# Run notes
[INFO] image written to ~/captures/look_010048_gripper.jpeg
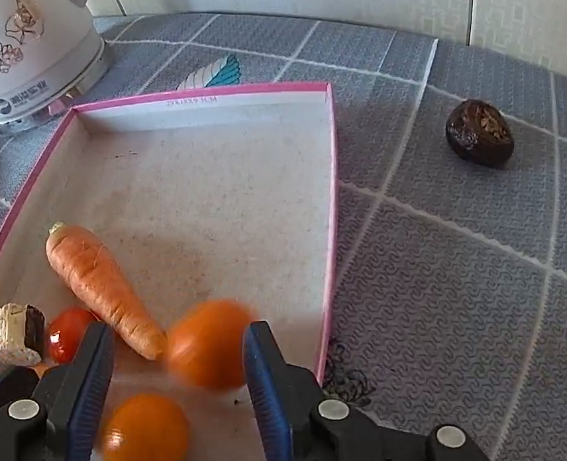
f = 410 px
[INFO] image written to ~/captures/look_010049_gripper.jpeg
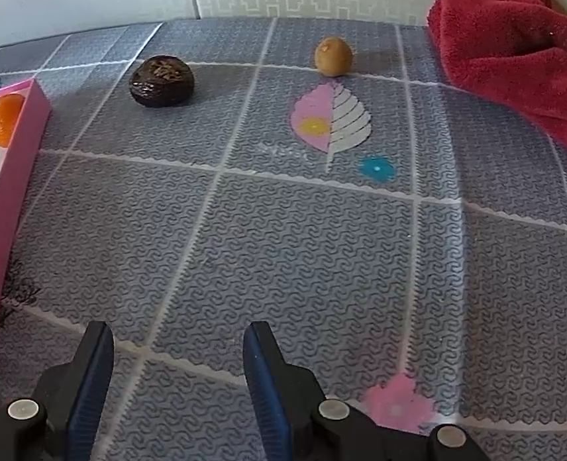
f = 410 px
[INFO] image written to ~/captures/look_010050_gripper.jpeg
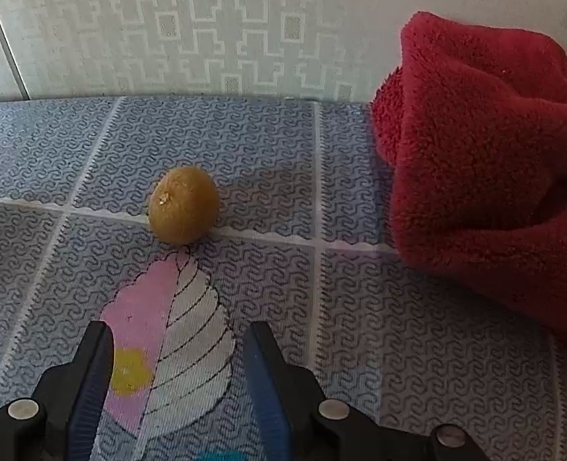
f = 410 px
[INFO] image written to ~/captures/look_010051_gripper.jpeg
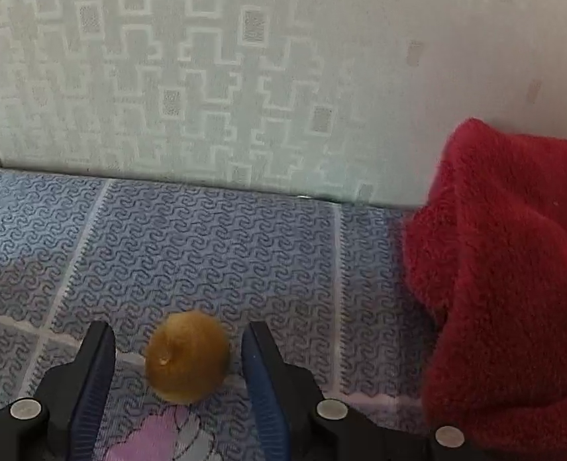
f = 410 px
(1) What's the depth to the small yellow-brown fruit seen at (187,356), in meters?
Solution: 0.113 m
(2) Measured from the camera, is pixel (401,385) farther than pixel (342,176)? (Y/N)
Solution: N
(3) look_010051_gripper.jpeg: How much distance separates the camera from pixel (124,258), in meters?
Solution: 0.153 m
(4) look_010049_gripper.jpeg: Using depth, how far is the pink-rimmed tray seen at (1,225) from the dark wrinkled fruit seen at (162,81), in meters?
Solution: 0.131 m
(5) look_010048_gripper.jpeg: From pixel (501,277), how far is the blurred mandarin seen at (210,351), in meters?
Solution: 0.144 m
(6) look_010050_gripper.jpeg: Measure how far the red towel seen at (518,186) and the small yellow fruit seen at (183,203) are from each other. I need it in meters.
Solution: 0.111 m
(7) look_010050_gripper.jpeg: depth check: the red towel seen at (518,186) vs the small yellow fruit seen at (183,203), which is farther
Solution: the small yellow fruit
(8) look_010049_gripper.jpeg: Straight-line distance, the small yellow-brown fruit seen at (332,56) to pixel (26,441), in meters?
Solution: 0.255 m
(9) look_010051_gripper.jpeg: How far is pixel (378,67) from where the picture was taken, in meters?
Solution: 0.145 m
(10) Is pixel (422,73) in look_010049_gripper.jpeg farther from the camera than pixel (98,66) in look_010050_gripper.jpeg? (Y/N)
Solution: Y
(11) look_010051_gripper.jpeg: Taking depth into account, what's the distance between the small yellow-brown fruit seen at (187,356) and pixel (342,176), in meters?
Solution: 0.111 m
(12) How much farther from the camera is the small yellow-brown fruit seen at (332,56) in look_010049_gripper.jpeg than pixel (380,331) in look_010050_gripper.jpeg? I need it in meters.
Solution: 0.111 m
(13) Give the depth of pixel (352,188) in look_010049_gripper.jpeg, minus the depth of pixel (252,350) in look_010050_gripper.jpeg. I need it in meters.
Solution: 0.097 m
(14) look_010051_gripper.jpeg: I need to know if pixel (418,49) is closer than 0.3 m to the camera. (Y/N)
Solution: Y
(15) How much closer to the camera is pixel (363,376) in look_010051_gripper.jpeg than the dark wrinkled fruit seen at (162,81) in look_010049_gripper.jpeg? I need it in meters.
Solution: 0.092 m
